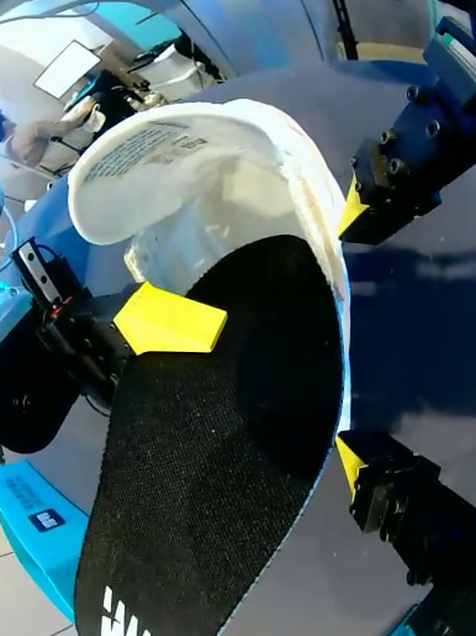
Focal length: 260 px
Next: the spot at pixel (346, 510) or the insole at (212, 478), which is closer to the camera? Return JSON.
{"result": "insole at (212, 478)"}

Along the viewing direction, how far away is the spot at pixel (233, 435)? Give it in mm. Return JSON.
{"result_mm": 68}

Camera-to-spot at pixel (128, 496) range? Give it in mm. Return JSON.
{"result_mm": 59}

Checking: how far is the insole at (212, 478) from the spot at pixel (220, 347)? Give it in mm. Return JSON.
{"result_mm": 47}

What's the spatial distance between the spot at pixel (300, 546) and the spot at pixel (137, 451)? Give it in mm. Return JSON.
{"result_mm": 202}

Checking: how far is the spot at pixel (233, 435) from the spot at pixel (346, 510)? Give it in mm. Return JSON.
{"result_mm": 169}

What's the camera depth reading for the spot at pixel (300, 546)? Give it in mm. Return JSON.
{"result_mm": 160}

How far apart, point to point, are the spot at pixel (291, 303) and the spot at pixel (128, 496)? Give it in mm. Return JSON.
{"result_mm": 89}

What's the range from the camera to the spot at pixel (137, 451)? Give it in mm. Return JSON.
{"result_mm": 70}

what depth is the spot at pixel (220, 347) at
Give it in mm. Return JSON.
{"result_mm": 94}

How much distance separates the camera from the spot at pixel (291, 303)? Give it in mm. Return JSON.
{"result_mm": 100}

